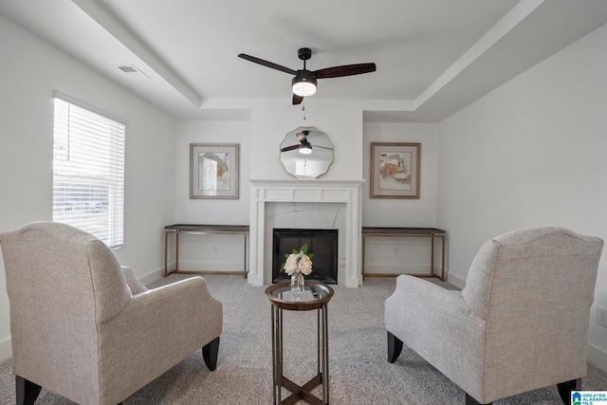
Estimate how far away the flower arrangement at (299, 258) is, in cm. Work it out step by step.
Opposite edges: (280, 267), (312, 267)
Real span ≈ 19.1 cm
Apparent span = 312 − 280 = 32 px
Focal length ≈ 290 px
Depth = focal length × real span ÷ apparent span = 290 × 19.1 ÷ 32 = 173.1 cm
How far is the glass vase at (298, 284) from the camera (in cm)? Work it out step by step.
Opposite edges: (297, 272), (297, 294)
Real span ≈ 13.3 cm
Apparent span = 294 − 272 = 22 px
Depth = focal length × real span ÷ apparent span = 290 × 13.3 ÷ 22 = 175.3 cm
